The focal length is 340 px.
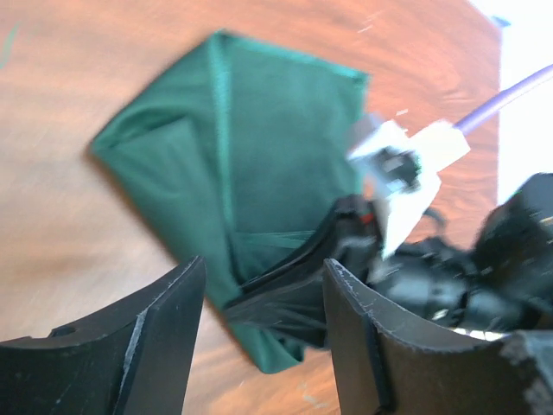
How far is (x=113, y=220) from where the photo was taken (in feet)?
0.72

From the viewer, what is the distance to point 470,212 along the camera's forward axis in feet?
1.86

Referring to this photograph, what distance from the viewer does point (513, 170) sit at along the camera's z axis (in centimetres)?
67.1

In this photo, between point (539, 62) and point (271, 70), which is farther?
point (539, 62)

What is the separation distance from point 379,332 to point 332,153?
11.40 inches

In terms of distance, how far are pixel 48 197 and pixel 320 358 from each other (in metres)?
0.28

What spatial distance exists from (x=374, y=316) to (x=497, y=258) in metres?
0.15

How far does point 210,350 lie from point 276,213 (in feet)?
0.42

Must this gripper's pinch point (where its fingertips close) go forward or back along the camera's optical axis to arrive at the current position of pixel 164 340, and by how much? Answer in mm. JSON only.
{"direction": "back", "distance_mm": 54}

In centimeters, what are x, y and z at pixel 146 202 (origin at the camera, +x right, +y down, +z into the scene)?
(-9.2, -0.5, 22.9)

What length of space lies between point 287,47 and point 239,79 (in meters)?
0.07

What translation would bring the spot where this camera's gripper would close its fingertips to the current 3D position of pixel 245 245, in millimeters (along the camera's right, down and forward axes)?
(-22, 6, 135)

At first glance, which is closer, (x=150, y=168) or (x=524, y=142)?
(x=150, y=168)

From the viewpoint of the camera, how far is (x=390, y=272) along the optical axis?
0.661ft

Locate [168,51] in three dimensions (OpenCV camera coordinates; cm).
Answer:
(-8.2, -11.4, 23.9)

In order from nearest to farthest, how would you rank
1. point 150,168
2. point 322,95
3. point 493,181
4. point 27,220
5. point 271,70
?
point 27,220
point 150,168
point 271,70
point 322,95
point 493,181

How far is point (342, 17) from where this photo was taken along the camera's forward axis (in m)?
0.35

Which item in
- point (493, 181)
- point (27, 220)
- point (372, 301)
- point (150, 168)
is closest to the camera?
point (372, 301)

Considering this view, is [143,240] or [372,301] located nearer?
[372,301]

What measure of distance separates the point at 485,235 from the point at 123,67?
25.1 cm

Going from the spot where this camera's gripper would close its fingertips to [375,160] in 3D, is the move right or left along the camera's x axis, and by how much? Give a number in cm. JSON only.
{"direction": "right", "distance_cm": 5.7}

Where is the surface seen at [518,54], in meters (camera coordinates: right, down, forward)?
(0.480, -0.315, 0.675)

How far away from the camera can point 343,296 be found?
0.10m

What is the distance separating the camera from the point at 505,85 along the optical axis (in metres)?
0.65

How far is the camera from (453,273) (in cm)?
21.5

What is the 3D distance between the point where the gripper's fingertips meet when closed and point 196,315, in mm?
35

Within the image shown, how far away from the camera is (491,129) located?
0.61 meters
